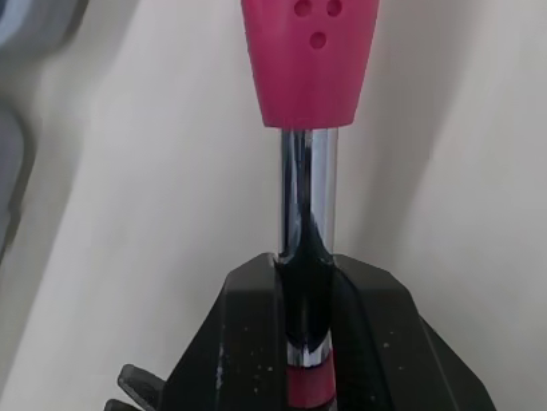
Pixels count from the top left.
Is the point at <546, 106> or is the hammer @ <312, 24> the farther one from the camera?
The point at <546, 106>.
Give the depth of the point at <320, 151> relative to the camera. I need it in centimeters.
Around 9.1 centimetres.
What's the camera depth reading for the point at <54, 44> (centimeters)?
Around 12.7 centimetres.
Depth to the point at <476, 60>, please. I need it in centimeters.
Around 11.0 centimetres.
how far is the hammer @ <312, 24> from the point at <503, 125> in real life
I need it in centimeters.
Around 5.1 centimetres.
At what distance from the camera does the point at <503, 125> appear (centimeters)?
Around 11.0 centimetres.
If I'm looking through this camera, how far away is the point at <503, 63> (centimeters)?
Around 10.9 centimetres.
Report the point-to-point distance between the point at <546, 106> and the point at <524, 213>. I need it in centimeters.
Around 2.2 centimetres.
